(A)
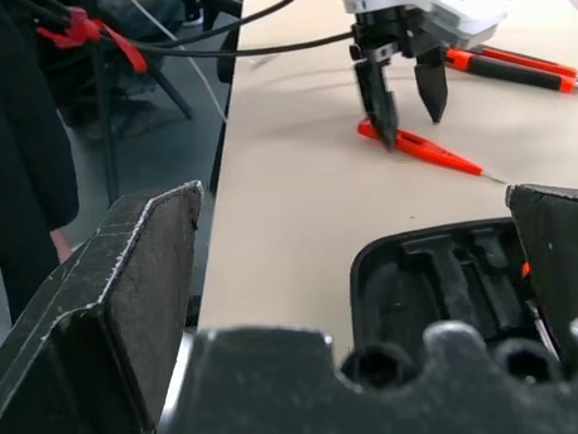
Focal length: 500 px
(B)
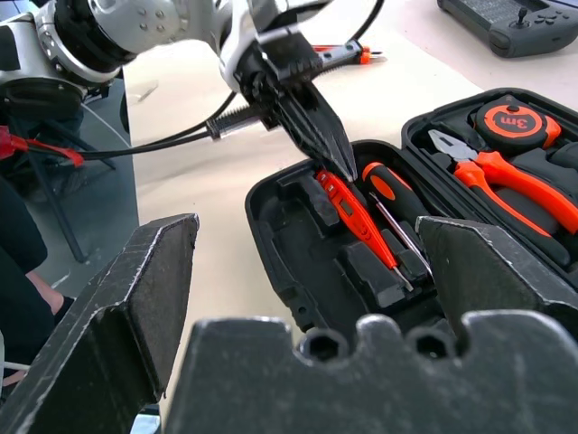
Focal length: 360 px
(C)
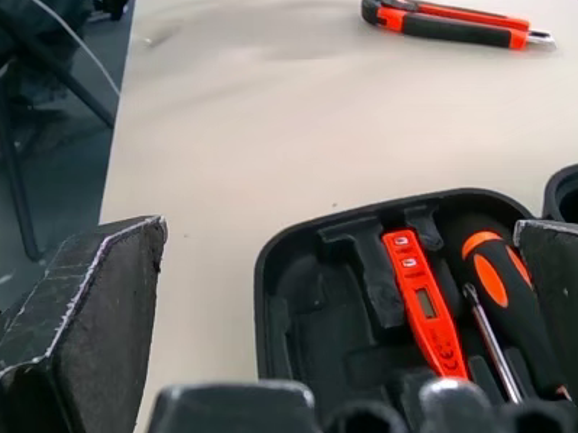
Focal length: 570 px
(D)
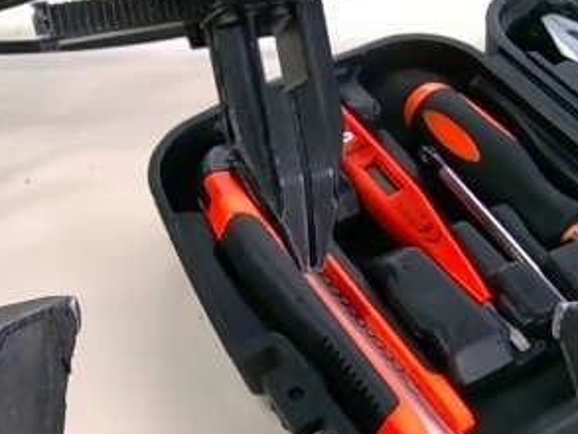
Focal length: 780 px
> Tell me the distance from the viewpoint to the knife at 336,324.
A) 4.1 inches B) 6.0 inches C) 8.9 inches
C) 8.9 inches
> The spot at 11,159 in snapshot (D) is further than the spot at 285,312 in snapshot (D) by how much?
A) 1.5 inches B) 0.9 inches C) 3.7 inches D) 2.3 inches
C) 3.7 inches
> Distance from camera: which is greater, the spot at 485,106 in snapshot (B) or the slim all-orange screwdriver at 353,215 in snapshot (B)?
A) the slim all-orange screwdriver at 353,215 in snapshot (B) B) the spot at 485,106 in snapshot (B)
B) the spot at 485,106 in snapshot (B)
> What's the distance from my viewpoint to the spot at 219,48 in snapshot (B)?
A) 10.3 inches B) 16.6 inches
A) 10.3 inches
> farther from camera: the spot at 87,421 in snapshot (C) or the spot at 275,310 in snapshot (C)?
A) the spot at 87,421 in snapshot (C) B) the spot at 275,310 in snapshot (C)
B) the spot at 275,310 in snapshot (C)
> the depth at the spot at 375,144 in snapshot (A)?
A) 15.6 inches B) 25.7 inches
A) 15.6 inches
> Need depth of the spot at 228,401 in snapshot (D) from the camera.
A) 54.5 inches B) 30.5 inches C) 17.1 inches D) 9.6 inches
D) 9.6 inches
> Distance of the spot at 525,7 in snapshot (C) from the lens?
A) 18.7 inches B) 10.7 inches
A) 18.7 inches
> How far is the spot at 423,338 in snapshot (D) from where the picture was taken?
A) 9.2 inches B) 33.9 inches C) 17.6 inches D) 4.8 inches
A) 9.2 inches
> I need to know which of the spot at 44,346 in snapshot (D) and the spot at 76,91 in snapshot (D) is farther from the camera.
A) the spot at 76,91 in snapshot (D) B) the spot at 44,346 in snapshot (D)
A) the spot at 76,91 in snapshot (D)
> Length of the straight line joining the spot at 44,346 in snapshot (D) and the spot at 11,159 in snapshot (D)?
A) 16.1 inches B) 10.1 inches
B) 10.1 inches
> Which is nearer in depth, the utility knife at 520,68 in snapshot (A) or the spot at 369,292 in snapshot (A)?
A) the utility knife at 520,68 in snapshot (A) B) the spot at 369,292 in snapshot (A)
B) the spot at 369,292 in snapshot (A)
